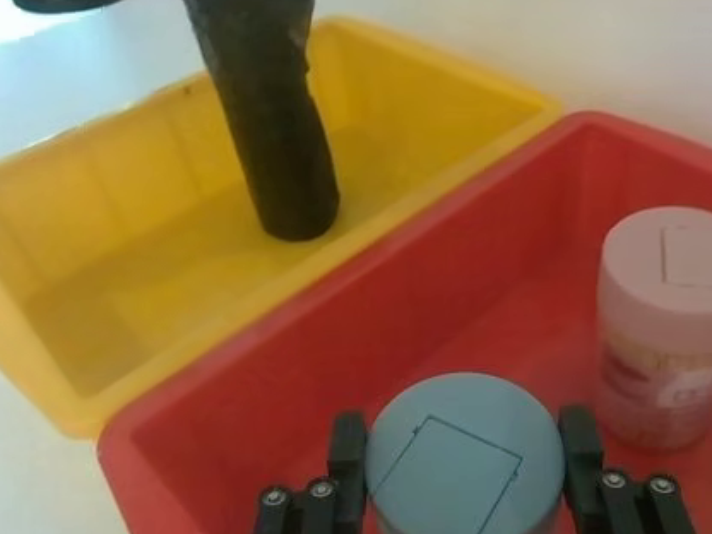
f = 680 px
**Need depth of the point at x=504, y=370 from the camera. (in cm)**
approx. 28.2cm

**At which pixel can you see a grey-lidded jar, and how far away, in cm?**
x=464, y=474, 15.5cm

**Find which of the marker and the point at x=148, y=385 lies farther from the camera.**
not visible

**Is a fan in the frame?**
no

